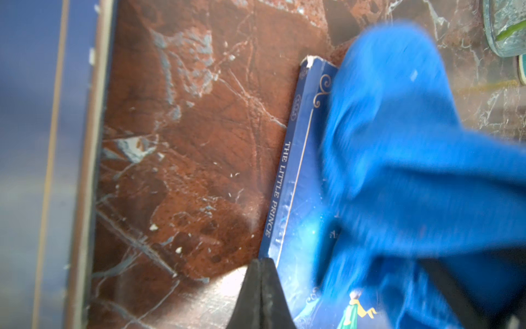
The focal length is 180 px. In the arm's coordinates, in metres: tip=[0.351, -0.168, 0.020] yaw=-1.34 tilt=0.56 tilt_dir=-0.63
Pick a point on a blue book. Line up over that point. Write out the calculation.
Blue book: pixel (300, 234)
Where the gripper would land: (254, 256)
Gap right in the picture ~ 0.025 m
Gap up in the picture ~ 0.011 m
Picture right, in the arm's axes = (cos(yaw), sin(yaw)) = (cos(-1.34), sin(-1.34)) = (0.229, -0.973)
Picture up, in the arm's axes = (-sin(yaw), cos(yaw)) = (0.973, 0.229)
Move = gap right * picture right + gap up * picture up = 0.025 * (0.229, -0.973) + 0.011 * (0.973, 0.229) = (0.016, -0.022) m
New position = tip + move = (0.351, -0.168) + (0.016, -0.022) = (0.367, -0.190) m
Length of the move = sqrt(0.016**2 + (-0.022)**2) = 0.027 m
Lined up before moving (within 0.02 m)? 0.027 >= 0.02, so no
